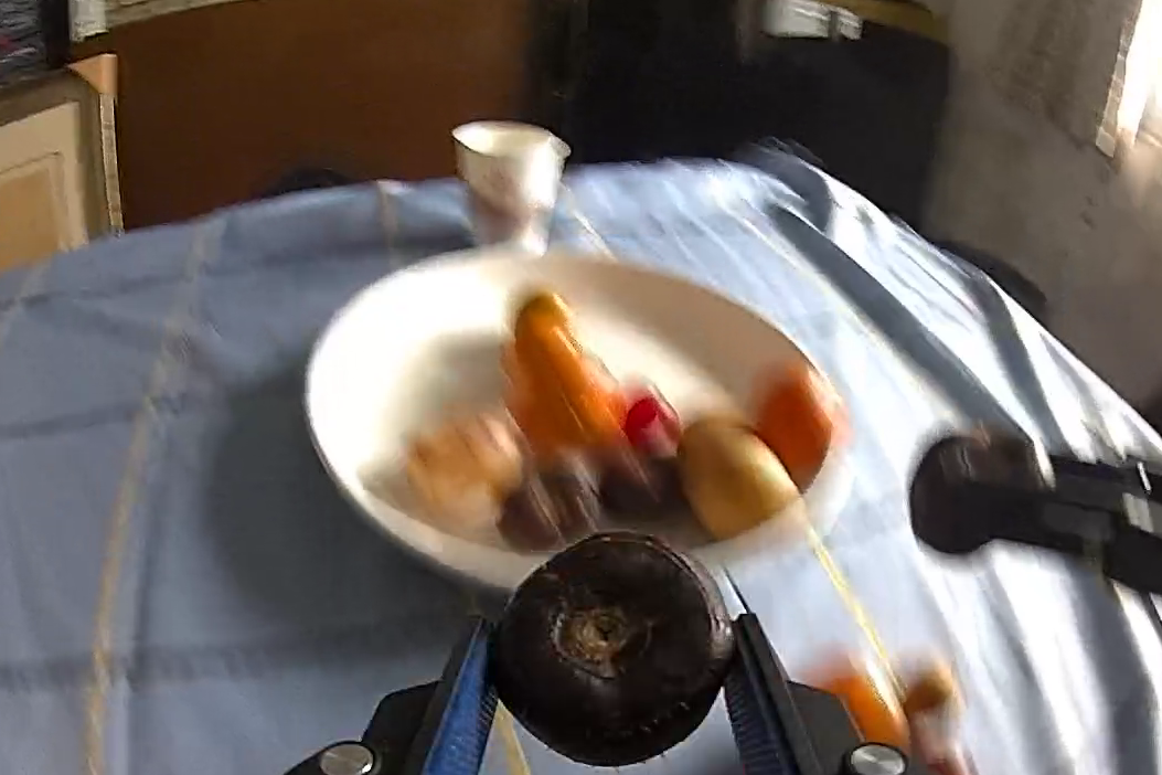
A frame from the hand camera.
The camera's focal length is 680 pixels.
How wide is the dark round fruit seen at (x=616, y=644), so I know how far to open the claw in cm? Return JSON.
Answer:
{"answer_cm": 4}
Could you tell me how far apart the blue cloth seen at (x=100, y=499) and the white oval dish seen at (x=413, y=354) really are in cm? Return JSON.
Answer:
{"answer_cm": 18}
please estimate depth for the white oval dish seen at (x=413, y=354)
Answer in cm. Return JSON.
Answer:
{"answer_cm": 35}
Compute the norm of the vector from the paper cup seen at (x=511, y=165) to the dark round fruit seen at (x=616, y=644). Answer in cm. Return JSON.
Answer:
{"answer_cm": 40}
